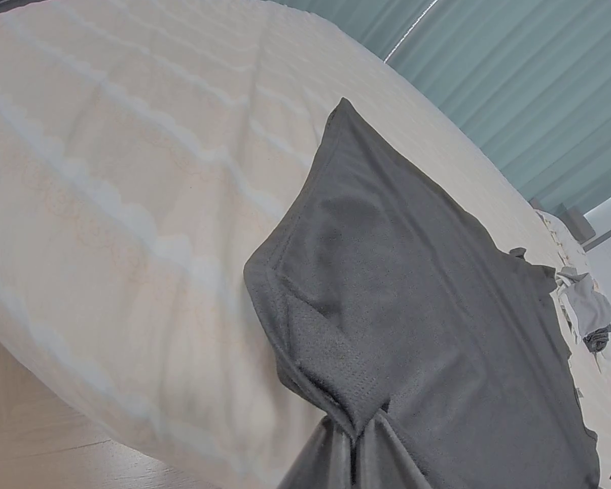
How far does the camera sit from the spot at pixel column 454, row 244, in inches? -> 11.1 inches
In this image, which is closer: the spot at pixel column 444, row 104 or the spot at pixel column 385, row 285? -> the spot at pixel column 385, row 285
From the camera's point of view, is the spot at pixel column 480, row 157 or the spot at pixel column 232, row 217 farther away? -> the spot at pixel column 480, row 157
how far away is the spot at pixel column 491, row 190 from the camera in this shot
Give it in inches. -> 26.6 inches
